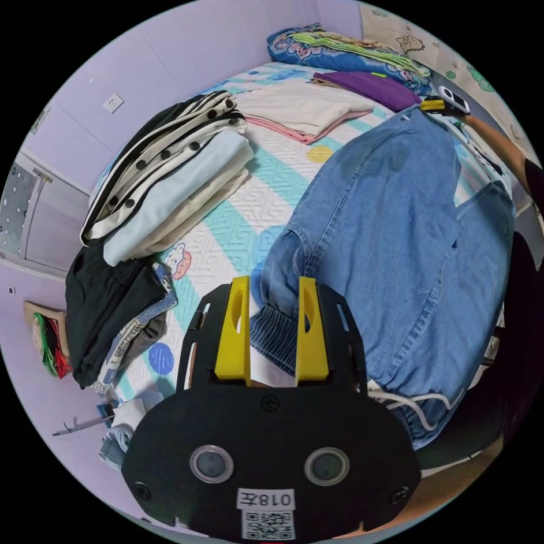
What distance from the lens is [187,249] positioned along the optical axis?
337mm

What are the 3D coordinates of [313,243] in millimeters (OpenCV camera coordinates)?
(69, -47, 261)

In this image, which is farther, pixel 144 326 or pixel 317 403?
pixel 144 326

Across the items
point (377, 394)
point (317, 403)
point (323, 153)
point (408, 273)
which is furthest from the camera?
point (323, 153)

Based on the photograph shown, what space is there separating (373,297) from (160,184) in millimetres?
431

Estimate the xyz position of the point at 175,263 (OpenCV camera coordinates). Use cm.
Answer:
(-22.1, -2.1, 33.3)

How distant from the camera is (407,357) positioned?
0.187 meters

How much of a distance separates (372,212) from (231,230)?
281mm

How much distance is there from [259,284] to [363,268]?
0.181 m

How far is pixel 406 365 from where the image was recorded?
18.3cm

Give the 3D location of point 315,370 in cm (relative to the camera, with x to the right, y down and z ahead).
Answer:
(1.9, 4.3, 6.1)

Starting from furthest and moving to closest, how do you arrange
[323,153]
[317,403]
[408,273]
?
[323,153]
[408,273]
[317,403]

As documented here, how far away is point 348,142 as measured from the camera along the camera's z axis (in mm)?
296

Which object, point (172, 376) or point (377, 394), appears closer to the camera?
point (377, 394)

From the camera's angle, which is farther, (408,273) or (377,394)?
(408,273)

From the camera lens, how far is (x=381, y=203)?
25.9cm

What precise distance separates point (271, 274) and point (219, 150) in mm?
259

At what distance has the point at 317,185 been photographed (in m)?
0.286

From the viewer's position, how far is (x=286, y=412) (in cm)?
4.2

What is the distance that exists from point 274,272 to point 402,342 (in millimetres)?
248

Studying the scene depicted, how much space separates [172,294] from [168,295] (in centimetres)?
1.1

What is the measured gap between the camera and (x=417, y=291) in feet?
0.684

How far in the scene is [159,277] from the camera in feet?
1.005
